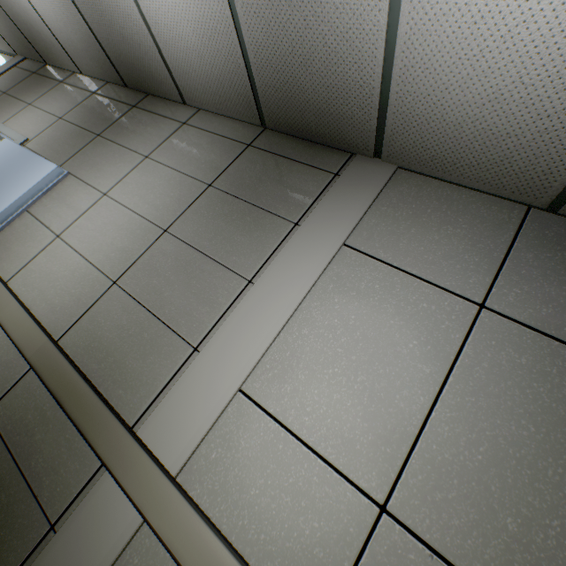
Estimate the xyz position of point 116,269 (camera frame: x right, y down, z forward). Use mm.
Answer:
(-1148, -94, 1948)

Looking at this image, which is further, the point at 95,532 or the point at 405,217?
the point at 405,217

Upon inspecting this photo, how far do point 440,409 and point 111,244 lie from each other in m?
2.27

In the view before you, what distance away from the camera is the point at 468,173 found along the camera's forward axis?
162cm

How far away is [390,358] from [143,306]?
4.77 ft

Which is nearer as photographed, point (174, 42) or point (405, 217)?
point (405, 217)

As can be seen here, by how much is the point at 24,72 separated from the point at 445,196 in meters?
5.81

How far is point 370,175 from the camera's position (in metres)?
1.87

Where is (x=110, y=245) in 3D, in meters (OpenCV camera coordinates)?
(-1.26, -0.27, 2.07)

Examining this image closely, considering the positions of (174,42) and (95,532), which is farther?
(174,42)

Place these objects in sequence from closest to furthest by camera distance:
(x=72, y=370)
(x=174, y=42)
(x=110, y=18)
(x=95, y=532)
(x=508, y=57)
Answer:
(x=508, y=57) < (x=95, y=532) < (x=72, y=370) < (x=174, y=42) < (x=110, y=18)

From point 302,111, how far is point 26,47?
186 inches

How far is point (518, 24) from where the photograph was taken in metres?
1.06

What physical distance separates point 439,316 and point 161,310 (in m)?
1.55

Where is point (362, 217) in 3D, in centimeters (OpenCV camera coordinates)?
(49, -41, 174)

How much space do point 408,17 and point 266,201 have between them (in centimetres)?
115

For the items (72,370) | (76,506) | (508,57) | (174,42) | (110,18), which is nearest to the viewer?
(508,57)

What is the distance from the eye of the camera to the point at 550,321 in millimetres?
1293

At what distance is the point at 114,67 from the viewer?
3014mm

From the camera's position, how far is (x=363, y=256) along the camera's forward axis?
64.4 inches

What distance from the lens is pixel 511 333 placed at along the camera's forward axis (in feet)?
4.26

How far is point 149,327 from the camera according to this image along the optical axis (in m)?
1.68

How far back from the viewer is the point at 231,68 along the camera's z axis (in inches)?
81.0
